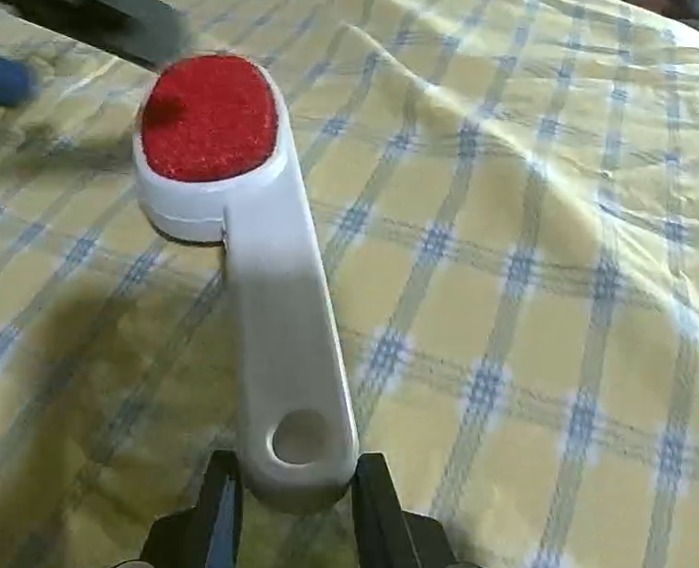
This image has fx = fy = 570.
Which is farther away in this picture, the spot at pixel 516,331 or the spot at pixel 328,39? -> The spot at pixel 328,39.
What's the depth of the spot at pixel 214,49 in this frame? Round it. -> About 29 centimeters.
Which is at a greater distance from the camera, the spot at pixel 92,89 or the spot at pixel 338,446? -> The spot at pixel 92,89.
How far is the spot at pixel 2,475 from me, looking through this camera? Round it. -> About 14 centimeters.
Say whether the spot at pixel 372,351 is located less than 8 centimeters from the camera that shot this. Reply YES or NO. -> NO.
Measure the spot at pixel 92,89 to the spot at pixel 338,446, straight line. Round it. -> About 25 centimeters.
